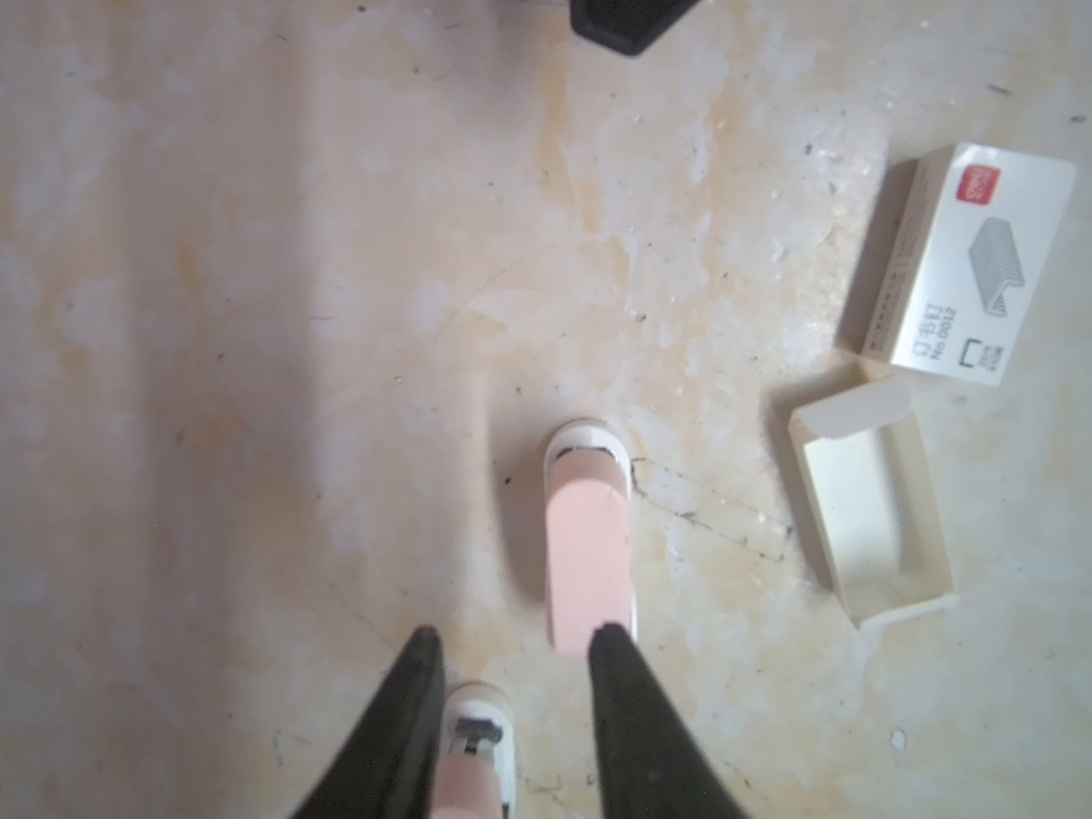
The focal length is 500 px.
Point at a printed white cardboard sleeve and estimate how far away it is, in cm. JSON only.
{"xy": [970, 266], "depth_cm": 13.0}
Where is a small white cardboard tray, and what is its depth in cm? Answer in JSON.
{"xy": [871, 502], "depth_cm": 15.7}
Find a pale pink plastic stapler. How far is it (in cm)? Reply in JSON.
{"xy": [588, 541], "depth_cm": 13.0}
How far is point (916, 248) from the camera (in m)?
0.133
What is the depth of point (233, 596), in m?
0.190
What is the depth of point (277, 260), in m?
0.166
